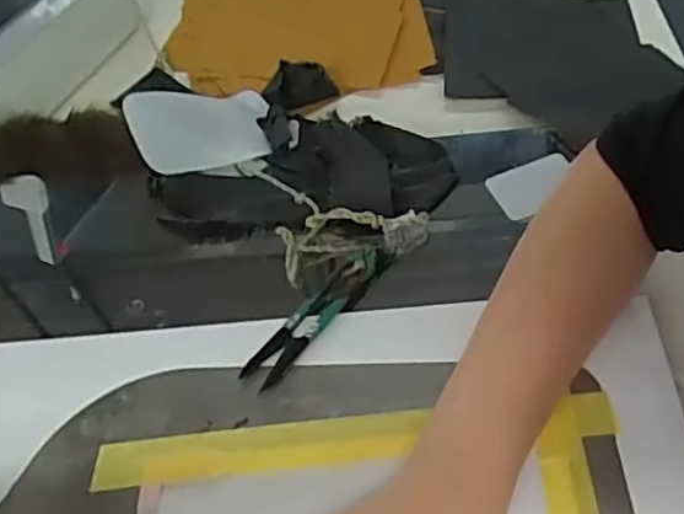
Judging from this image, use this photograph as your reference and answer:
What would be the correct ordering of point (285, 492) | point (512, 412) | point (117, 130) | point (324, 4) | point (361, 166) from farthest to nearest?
point (324, 4), point (117, 130), point (361, 166), point (285, 492), point (512, 412)

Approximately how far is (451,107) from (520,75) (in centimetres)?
6.5

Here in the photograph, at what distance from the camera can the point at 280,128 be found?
53.1 cm

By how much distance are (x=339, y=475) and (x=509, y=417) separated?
9.6cm

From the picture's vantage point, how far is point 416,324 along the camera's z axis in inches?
16.49

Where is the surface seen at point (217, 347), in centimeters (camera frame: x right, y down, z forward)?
(-6.7, 5.1, 43.0)

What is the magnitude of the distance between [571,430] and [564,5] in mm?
421

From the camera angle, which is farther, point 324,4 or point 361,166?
point 324,4

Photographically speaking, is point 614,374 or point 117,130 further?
point 117,130

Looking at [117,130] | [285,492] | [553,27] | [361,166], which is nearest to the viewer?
[285,492]

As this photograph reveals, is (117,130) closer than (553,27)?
Yes

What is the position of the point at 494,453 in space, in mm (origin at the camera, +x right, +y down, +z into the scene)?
(68, 87, 317)

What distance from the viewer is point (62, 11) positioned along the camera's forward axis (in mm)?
666

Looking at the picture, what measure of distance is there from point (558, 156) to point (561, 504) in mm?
243

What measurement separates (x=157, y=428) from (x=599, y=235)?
0.823 feet

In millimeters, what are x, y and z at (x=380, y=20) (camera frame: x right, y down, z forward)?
(38, -230, 706)

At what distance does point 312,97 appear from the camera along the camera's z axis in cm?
56.3

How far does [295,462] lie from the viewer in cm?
38.0

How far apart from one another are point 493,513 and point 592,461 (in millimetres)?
79

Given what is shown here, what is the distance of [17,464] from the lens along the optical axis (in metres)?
0.404

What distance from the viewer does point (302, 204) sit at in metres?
0.477

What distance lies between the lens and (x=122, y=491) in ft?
1.262

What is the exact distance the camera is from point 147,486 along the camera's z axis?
383 millimetres
